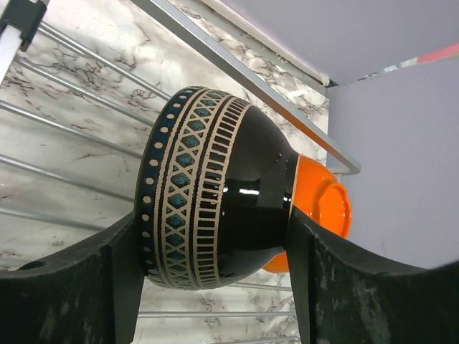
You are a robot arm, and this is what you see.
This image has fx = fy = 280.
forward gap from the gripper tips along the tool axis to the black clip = 1.7 in.
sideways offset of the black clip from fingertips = Left by 3.1 in.
